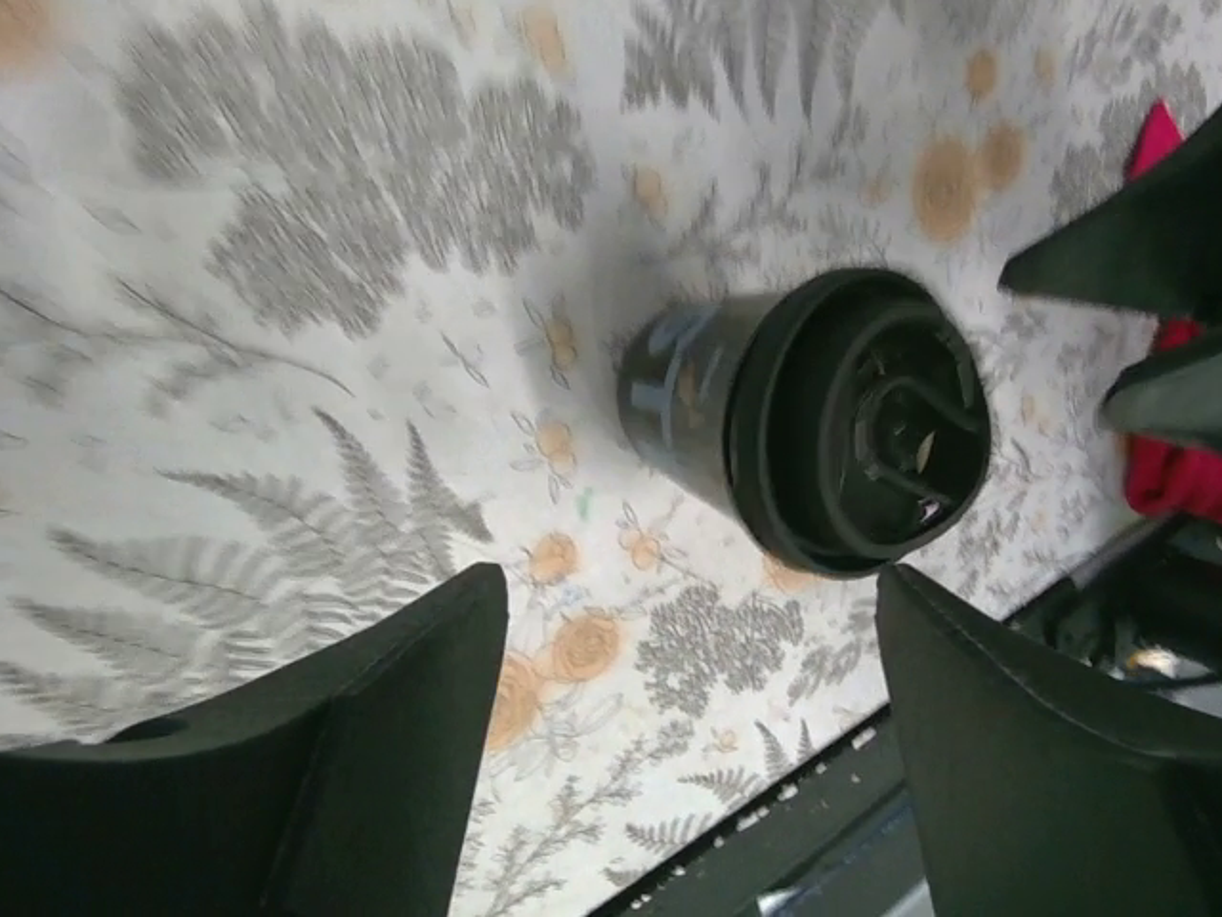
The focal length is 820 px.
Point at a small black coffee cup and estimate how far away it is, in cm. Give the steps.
Location: (800, 396)
Endpoints: (778, 295), (839, 575)
Size in the image = √((839 - 778)² + (575 - 295)²) = 287 px
Actual size ≈ 7.7 cm
Depth = focal length × actual size / size in the image = 820 × 7.7 / 287 = 22.0 cm
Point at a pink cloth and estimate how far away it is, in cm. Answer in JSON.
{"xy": [1182, 478], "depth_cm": 49.4}
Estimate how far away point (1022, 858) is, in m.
0.082
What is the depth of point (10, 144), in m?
0.197
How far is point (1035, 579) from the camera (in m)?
0.472
